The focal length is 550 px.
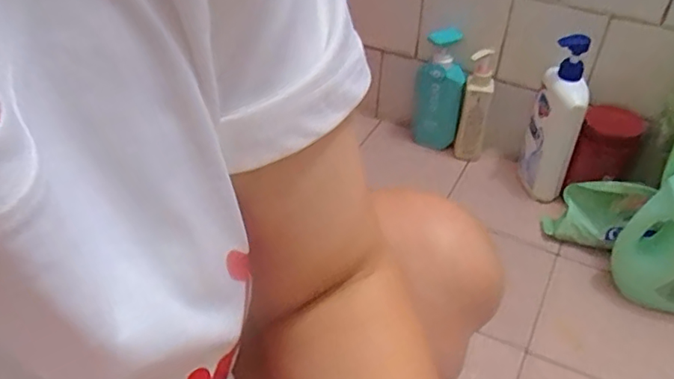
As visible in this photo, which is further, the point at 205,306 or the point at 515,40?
the point at 515,40

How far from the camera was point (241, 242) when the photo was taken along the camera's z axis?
23.3 cm

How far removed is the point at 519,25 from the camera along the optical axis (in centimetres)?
82.9

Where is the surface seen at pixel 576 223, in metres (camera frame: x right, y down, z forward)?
(0.353, 0.050, 0.794)

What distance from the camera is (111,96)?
17.2 centimetres

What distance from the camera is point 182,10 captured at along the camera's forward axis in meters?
0.18

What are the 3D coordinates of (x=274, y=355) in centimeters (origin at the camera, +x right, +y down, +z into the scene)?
(-3.1, 8.3, 27.7)

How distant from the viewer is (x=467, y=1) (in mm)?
842

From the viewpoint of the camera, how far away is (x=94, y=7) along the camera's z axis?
167 millimetres

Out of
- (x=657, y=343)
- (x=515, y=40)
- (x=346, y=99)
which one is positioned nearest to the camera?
(x=346, y=99)

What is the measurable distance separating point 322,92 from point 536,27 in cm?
69.2

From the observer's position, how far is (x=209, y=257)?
0.685 feet

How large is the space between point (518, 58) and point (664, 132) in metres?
0.24

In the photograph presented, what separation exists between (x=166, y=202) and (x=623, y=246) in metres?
0.71

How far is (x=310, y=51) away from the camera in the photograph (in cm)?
22.6

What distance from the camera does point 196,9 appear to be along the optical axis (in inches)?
7.12

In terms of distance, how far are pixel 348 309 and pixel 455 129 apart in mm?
714

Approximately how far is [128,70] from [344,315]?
0.16m

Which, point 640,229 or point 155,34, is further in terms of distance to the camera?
point 640,229

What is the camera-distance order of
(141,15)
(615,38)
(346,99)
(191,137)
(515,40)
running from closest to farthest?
1. (141,15)
2. (191,137)
3. (346,99)
4. (615,38)
5. (515,40)

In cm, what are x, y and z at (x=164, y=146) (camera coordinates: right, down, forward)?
(-5.7, -1.4, 18.7)

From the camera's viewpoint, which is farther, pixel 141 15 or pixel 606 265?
pixel 606 265

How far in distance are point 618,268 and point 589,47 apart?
12.34 inches
